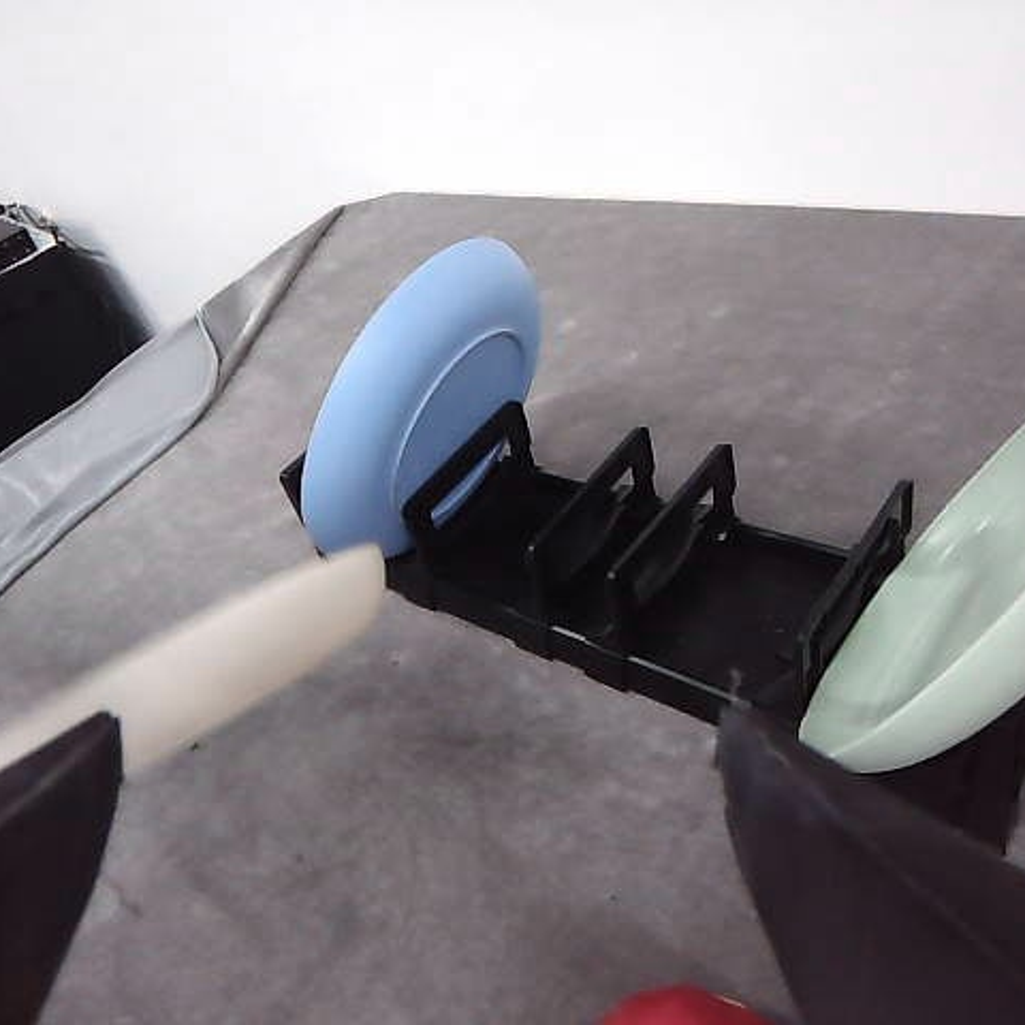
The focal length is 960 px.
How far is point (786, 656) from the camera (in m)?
0.456
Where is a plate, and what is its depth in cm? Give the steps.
Location: (445, 353)
Endpoints: (312, 534), (521, 262)
Span in the image = √((521 - 312)² + (534 - 262)²) = 343 px
True span ≈ 18.3 cm
Depth = focal length · true span / span in the image = 960 · 18.3 / 343 = 51.2 cm
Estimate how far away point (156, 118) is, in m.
1.354
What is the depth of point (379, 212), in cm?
109.0
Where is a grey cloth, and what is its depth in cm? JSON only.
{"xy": [449, 831], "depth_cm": 45.1}
